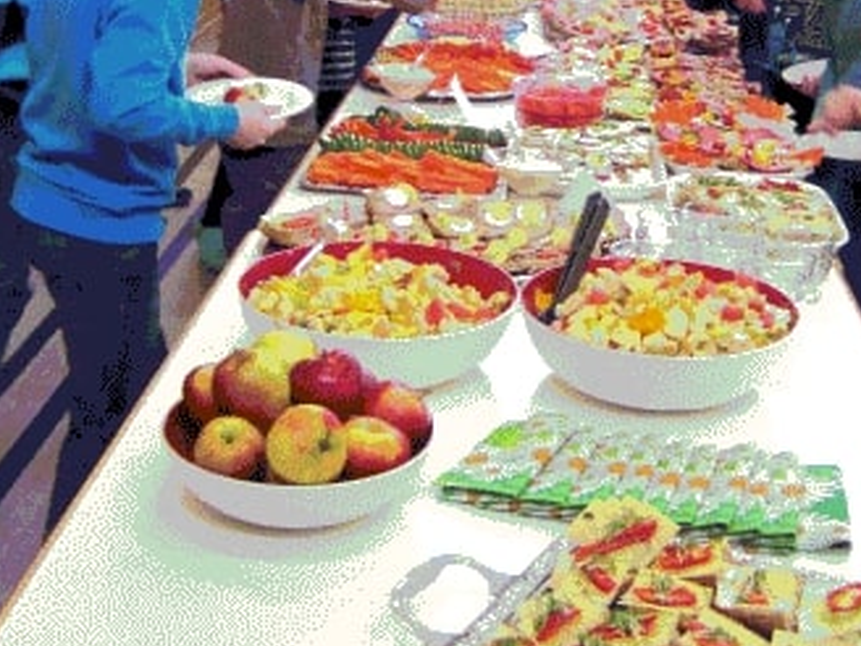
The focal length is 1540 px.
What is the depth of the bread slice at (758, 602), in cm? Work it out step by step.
Opposite edges: (714, 598), (800, 598)
Physical span ≈ 8.0 cm
Span in pixels = 800 − 714 = 86 px
Depth = focal length × physical span / span in pixels = 1540 × 8.0 / 86 = 143.3 cm
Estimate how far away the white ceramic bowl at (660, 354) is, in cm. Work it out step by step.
Opposite edges: (521, 308), (798, 326)
Physical span ≈ 34.7 cm
Span in pixels = √((798 − 521)² + (326 − 308)²) = 278 px
Depth = focal length × physical span / span in pixels = 1540 × 34.7 / 278 = 192.2 cm
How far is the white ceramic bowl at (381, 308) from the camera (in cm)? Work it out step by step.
Opposite edges: (251, 265), (497, 342)
Physical span ≈ 32.4 cm
Span in pixels = √((497 − 251)² + (342 − 265)²) = 258 px
Depth = focal length × physical span / span in pixels = 1540 × 32.4 / 258 = 193.4 cm
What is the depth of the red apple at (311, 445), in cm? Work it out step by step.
Opposite edges: (264, 445), (347, 445)
Physical span ≈ 8.5 cm
Span in pixels = 347 − 264 = 83 px
Depth = focal length × physical span / span in pixels = 1540 × 8.5 / 83 = 157.7 cm
